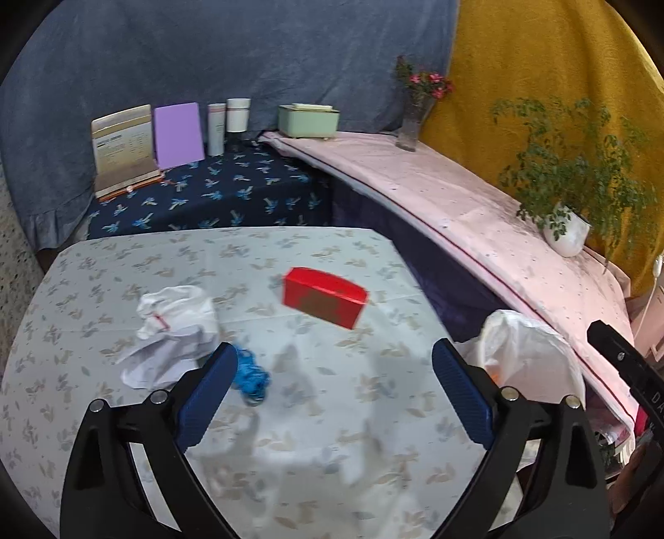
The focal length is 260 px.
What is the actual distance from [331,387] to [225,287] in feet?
0.59

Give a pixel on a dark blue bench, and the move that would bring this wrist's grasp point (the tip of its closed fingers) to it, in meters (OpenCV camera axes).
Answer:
[207, 199], offset (-0.294, -0.199, 0.401)

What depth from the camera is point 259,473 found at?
157 mm

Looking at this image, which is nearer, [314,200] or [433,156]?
[314,200]

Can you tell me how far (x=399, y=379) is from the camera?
0.25 metres

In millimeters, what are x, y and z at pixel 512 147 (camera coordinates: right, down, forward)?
(713, -485, 742)

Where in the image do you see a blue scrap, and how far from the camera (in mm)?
[251, 375], 198 mm

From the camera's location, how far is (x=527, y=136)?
661mm

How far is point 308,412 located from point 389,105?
4.071ft

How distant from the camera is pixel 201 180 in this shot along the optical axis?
59.9 centimetres

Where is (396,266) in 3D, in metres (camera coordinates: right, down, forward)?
(0.103, -0.005, 0.401)

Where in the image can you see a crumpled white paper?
[172, 331]

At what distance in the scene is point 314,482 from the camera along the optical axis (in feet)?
0.52

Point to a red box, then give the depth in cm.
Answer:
[324,295], 26.6 cm

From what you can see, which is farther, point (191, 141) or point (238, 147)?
point (238, 147)

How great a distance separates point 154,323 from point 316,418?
0.20 m

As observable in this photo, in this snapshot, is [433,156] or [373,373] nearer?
[373,373]

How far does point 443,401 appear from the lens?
0.754 feet

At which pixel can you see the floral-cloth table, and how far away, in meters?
(290,414), 0.205 meters

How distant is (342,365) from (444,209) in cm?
44.8

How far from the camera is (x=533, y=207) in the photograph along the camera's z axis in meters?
0.52

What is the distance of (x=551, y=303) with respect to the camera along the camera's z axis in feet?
1.12
